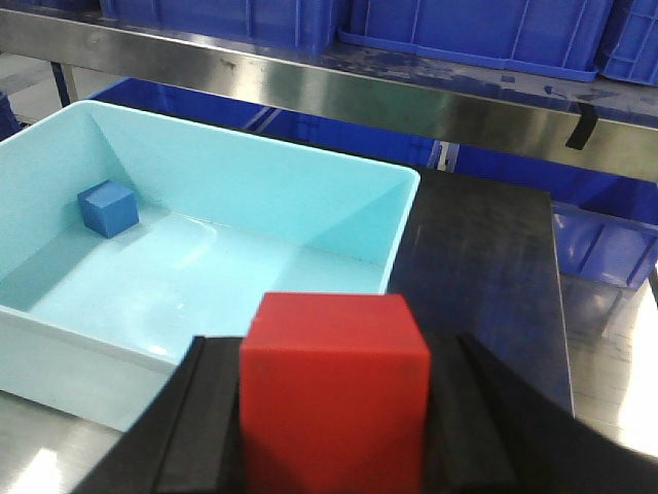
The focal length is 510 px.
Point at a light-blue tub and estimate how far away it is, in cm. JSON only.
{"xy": [248, 215], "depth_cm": 48.4}
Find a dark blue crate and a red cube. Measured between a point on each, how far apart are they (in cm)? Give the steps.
Dark blue crate: pixel (536, 36), depth ~ 68.0 cm
Red cube: pixel (334, 365), depth ~ 8.7 cm
Difference in the image plane ~ 39.3 cm
Depth difference = 68.0 - 8.7 = 59.3 cm
Straight-line distance = sqrt(difference in the image plane**2 + depth difference**2) = sqrt(39.3**2 + 59.3**2) = 71.1 cm
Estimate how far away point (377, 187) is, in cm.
43.3
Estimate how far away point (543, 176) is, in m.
1.349
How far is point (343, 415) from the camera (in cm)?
9.1
